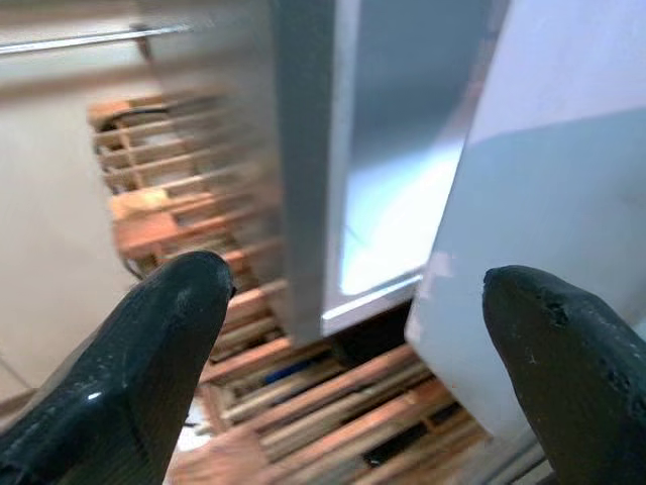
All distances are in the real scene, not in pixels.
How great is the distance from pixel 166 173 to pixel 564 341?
1.323 feet

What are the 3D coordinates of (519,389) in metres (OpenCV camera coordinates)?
(0.042, 0.033, 0.087)

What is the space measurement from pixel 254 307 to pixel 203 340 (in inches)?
8.76

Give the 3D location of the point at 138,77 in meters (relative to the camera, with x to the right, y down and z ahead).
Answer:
(-0.238, -0.205, 0.525)

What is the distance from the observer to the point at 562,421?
0.241 feet

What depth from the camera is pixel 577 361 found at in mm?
69

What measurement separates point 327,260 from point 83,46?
43.8 centimetres

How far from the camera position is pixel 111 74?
509mm

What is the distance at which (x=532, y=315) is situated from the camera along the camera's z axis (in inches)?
3.18

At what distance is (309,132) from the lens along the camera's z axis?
0.566 feet

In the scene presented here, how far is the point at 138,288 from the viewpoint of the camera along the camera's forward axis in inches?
2.96

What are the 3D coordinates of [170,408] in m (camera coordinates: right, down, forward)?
(-0.027, 0.030, 0.071)

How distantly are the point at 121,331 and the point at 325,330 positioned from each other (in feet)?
0.730

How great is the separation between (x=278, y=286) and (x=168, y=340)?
187 mm

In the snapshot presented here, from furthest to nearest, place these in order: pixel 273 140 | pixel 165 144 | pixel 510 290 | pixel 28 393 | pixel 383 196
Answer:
pixel 28 393 → pixel 165 144 → pixel 383 196 → pixel 273 140 → pixel 510 290

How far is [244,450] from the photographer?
0.722 feet

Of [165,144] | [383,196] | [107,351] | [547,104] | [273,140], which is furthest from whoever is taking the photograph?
[165,144]

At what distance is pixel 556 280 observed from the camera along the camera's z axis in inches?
3.22

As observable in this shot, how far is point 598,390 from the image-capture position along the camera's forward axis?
64 mm

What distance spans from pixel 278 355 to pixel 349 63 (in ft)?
0.639

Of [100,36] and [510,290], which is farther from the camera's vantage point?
[100,36]

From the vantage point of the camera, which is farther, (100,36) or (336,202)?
(100,36)

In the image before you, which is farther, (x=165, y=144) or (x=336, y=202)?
(x=165, y=144)
